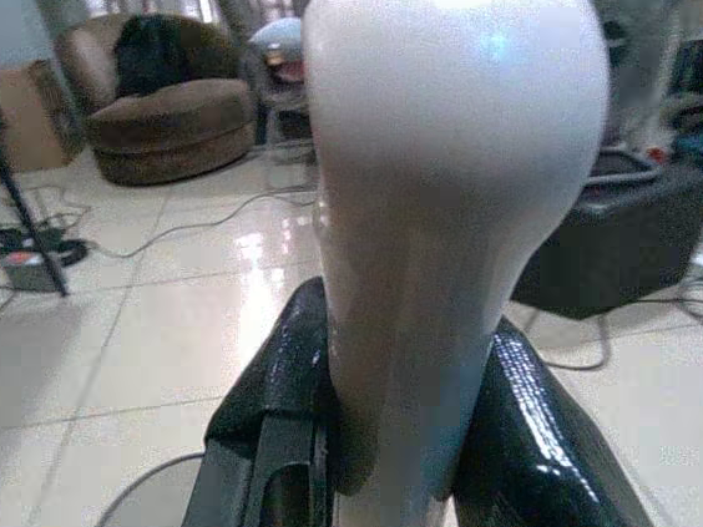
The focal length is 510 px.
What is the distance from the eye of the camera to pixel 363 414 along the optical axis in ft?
0.20

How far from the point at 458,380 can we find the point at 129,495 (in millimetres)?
674

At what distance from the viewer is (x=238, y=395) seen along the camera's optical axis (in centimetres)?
6.1

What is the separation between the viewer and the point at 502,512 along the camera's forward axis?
5.7 centimetres

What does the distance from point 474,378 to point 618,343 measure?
1.19m

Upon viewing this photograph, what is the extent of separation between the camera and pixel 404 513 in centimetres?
7.4

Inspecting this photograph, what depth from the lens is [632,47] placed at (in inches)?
40.18

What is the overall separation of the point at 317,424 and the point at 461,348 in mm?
19

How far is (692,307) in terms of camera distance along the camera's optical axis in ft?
3.87

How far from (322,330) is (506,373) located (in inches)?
0.96

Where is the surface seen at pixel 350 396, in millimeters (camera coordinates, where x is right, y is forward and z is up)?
(0, 62, -16)

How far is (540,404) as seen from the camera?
0.06 metres

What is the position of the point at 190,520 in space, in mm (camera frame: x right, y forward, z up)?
(-18, 56, -29)

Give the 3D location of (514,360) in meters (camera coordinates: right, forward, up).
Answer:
(0.021, 0.066, -0.013)

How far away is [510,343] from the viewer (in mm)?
69

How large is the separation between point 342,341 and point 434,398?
12 mm

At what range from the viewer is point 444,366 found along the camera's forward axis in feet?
0.18
